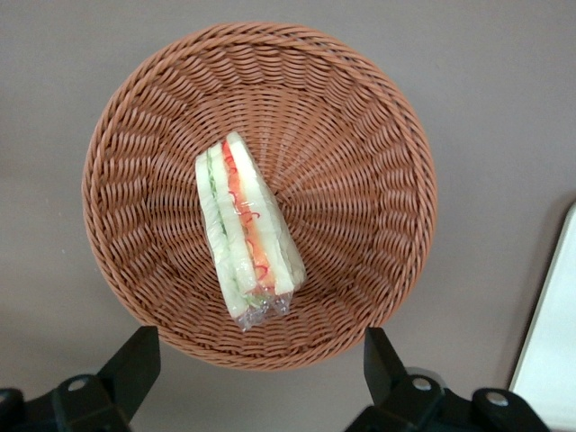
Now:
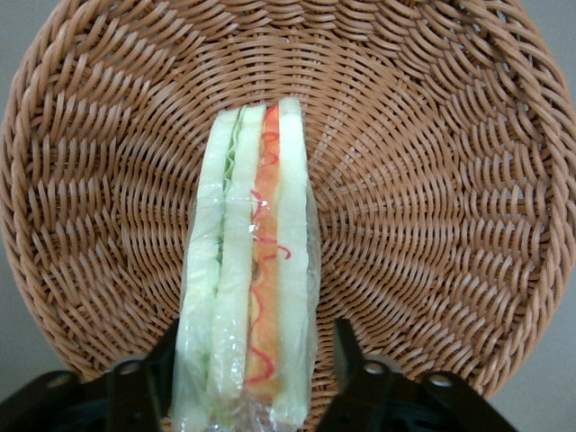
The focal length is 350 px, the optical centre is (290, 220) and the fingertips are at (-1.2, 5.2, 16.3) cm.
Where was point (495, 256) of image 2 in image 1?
[398, 214]
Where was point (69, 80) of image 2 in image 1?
[109, 175]
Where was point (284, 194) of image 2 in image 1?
[245, 186]
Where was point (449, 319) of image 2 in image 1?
[375, 262]
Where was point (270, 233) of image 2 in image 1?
[245, 208]
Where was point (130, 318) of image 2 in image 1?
[194, 305]
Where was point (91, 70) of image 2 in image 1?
[118, 165]
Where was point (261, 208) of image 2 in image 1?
[236, 198]
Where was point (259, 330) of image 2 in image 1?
[256, 255]
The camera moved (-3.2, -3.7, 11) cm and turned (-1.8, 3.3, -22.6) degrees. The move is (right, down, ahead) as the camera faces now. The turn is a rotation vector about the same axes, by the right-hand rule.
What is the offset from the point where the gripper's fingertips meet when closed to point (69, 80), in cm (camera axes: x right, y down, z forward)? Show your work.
Same point in image 1: (109, 175)
Lens distortion: small
Corrected for the turn = (109, 175) rotated by (1.8, -3.3, 22.6) degrees = (117, 90)
Shift in x = 117 - 69 = 48 px
Pixels from centre = 117 - 290 = -173 px
Depth = (focal length · move right - pixels from centre · move ahead) / shift = (350 · (-3.2) - (-173) · 11) / 48 = (-1120 - (-1903)) / 48 = 783 / 48 = 16.3 cm
Right of the camera = (x - centre x) · depth / focal length = (69 - 290) · 16.3 / 350 = -10.3 cm
Down from the camera = (y - centre y) · depth / focal length = (80 - 220) · 16.3 / 350 = -6.5 cm
Offset = (right, down, depth) - fingertips = (-10.3, -6.5, 16.3) - (-1.2, 5.2, 16.3) = (-9.1, -11.7, 0.0) cm
Would closing now pinch that exact spot? no
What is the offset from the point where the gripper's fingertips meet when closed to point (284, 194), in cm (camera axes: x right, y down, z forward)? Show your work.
Same point in image 1: (245, 186)
Lens distortion: small
Corrected for the turn = (245, 186) rotated by (1.8, -3.3, 22.6) degrees = (244, 156)
Shift in x = 244 - 284 = -40 px
Pixels from centre = 244 - 290 = -46 px
Depth = (focal length · move right - pixels from centre · move ahead) / shift = (350 · (-3.2) - (-46) · 11) / (-40) = (-1120 - (-506)) / (-40) = -614 / (-40) = 15.3 cm
Right of the camera = (x - centre x) · depth / focal length = (284 - 290) · 15.3 / 350 = -0.3 cm
Down from the camera = (y - centre y) · depth / focal length = (194 - 220) · 15.3 / 350 = -1.1 cm
Offset = (right, down, depth) - fingertips = (-0.3, -1.1, 15.3) - (-1.2, 5.2, 16.3) = (0.9, -6.3, -1.0) cm
Would closing now pinch that exact spot? no
